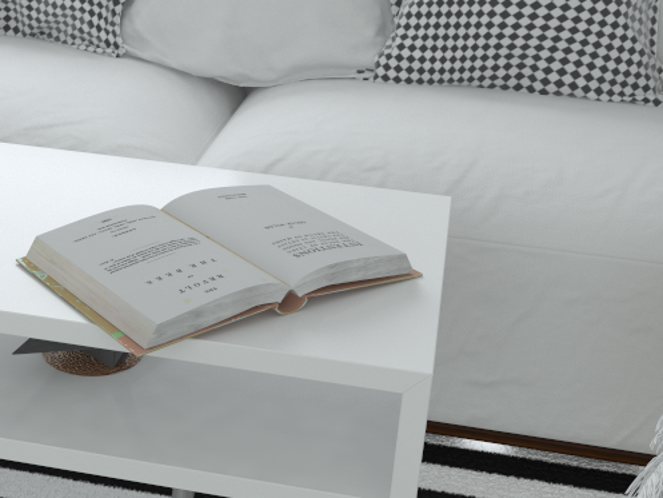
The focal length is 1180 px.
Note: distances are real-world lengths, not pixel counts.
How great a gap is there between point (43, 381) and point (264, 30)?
105 centimetres

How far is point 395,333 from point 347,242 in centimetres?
14

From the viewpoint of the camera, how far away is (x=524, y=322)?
1758 mm

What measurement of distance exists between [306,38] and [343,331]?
112cm

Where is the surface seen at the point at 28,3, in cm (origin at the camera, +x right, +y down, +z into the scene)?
(-58, -47, 220)

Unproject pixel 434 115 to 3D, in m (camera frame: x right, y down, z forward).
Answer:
(0.16, -0.22, 1.93)

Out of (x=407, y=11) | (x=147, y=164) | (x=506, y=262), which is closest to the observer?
(x=147, y=164)

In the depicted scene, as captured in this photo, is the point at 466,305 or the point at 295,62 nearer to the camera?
the point at 466,305

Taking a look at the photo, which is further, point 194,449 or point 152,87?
point 152,87

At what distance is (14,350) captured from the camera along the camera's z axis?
4.19 feet

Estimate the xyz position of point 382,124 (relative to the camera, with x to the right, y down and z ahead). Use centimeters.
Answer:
(8, -20, 188)

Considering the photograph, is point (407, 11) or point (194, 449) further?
point (407, 11)

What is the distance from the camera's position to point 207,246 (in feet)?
3.77

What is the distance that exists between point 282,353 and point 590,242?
0.80 meters

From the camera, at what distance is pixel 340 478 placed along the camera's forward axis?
111 cm

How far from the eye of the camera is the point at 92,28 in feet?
7.05

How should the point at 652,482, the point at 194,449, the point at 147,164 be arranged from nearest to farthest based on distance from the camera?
the point at 652,482 < the point at 194,449 < the point at 147,164

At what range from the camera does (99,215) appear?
3.94ft

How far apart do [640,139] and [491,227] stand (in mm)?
332

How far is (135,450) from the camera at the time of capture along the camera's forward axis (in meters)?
1.12

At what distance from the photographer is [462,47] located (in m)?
2.08

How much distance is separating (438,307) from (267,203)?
233 millimetres

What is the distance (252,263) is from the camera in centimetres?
115
